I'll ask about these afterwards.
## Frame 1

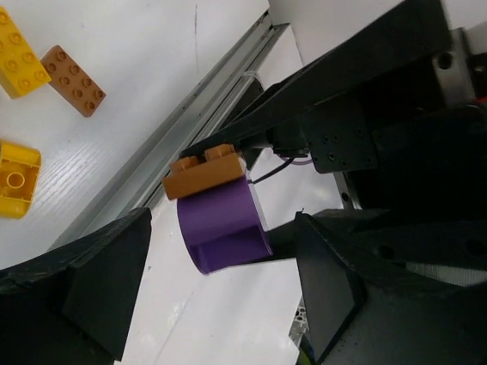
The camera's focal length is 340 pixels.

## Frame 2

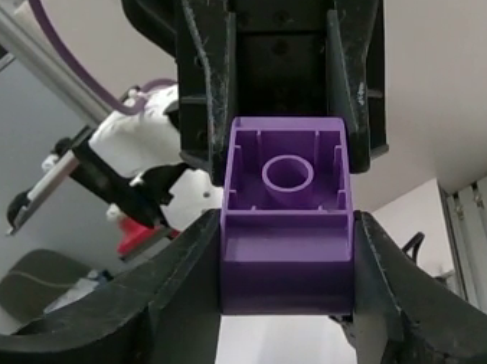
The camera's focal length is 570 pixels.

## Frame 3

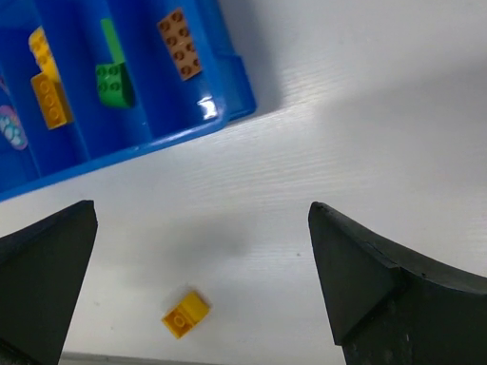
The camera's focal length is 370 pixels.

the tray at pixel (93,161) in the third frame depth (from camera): 34.9 cm
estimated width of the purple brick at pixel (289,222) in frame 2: 3.1 cm
